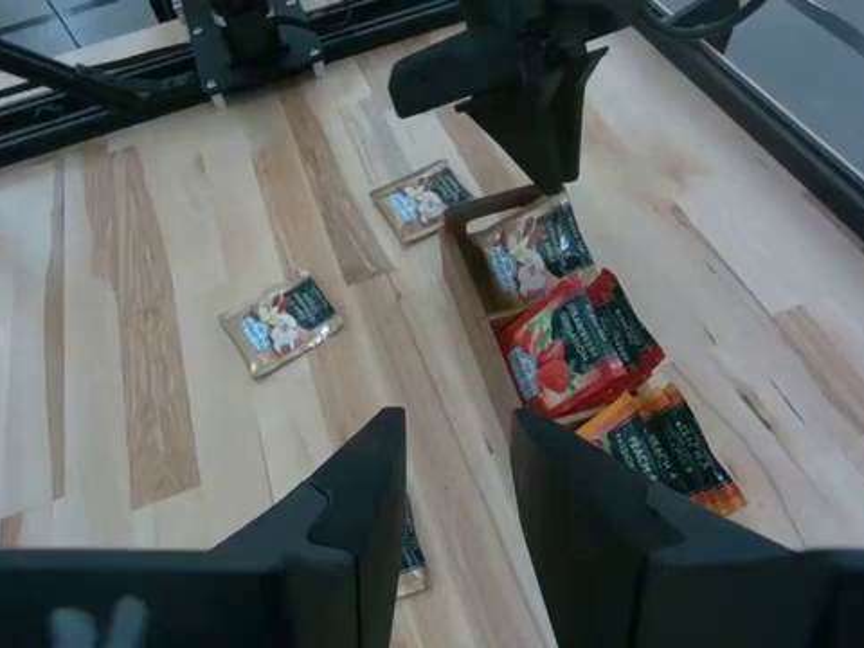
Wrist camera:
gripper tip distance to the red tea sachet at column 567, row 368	23 cm
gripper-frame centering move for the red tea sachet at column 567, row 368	right 8 cm; down 8 cm
